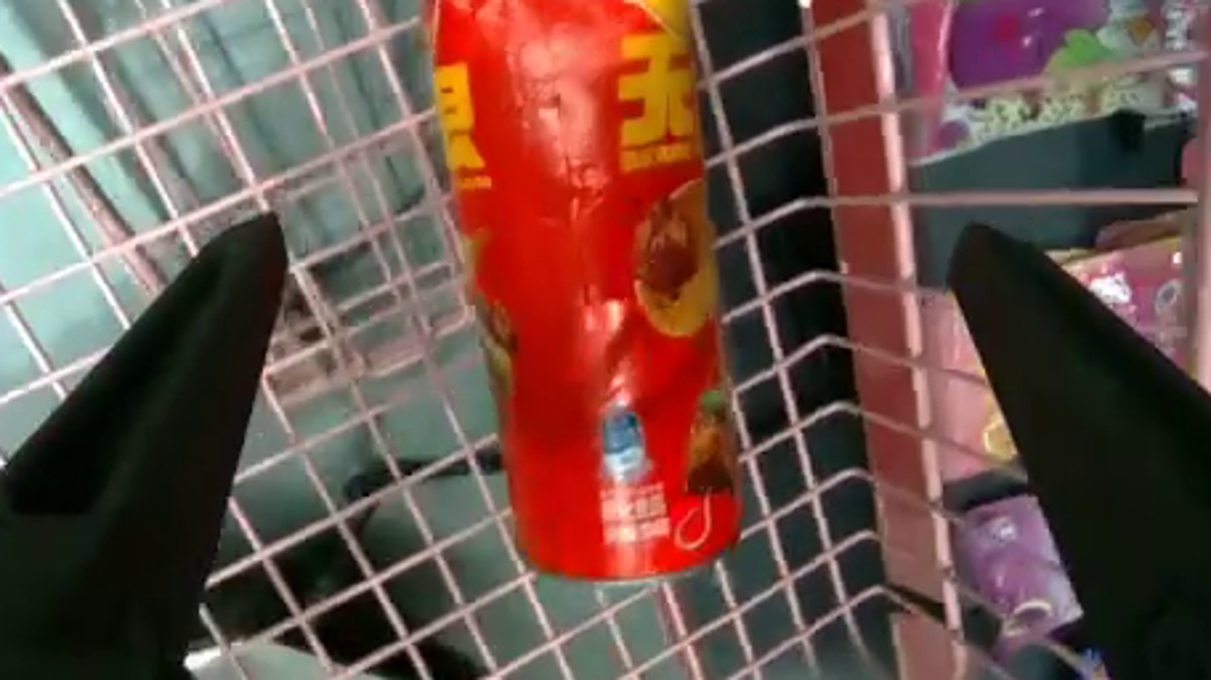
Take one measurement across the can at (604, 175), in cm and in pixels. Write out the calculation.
Real span: about 5.7 cm
Edge pixels: (458, 194), (701, 164)
Apparent span = sqrt((701 - 458)^2 + (194 - 164)^2) = 245 px
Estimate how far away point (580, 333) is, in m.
0.20
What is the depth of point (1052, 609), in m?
0.47
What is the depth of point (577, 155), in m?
0.19
